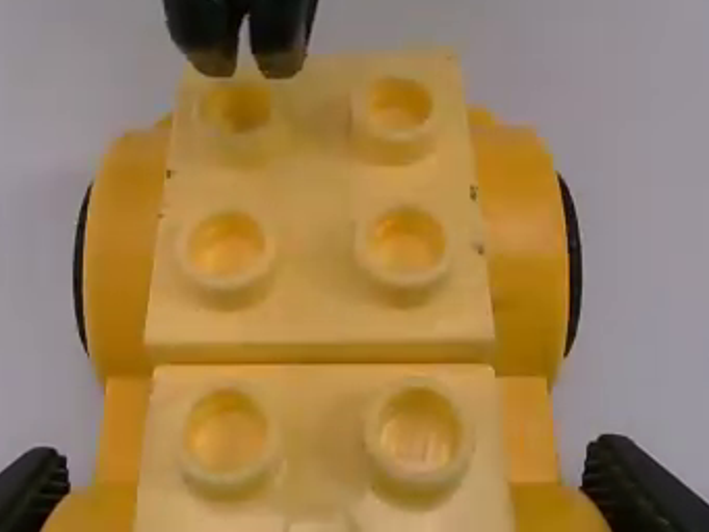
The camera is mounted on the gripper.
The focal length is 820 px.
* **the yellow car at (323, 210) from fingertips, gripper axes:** 0mm left, then 36mm up, then 1mm forward
